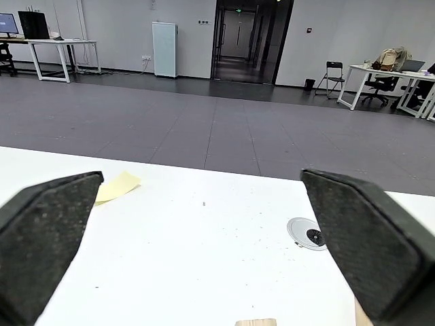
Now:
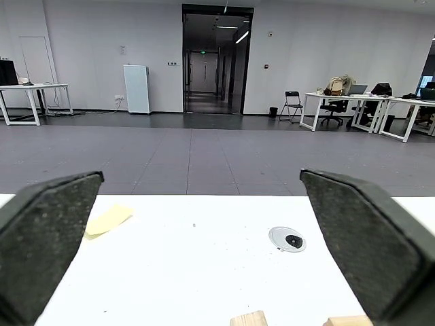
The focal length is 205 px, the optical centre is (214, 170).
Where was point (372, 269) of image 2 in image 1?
on the gripper
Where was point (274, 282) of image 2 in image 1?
[286, 283]
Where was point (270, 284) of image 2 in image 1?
[281, 284]
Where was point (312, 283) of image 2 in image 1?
[331, 291]
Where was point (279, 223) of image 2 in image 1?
[300, 213]
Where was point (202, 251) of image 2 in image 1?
[209, 235]
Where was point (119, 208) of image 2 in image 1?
[128, 176]
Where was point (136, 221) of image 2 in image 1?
[145, 192]
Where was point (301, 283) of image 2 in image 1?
[318, 289]
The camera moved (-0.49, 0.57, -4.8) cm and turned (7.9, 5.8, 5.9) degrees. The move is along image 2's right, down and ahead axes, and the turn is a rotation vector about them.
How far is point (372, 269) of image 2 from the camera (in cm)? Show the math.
Same point in image 1: it moves with the camera, so can't triangulate
Estimated depth ≈ 6.4 cm
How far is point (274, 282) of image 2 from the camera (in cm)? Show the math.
Same point in image 1: (286, 283)
Lens distortion: small
Without the rotation = (286, 283) rotated by (-7.9, -5.8, -5.9) degrees = (282, 311)
Parallax in y = 311 - 282 = 29 px
Pixels from centre = 311 - 170 = 141 px
Depth = (focal length * move down - pixels from centre * move ahead) / parallax = (205 * 0.57 - 141 * (-4.8)) / 29 = (116.85 - (-676.8)) / 29 = 793.65 / 29 = 27.4 cm
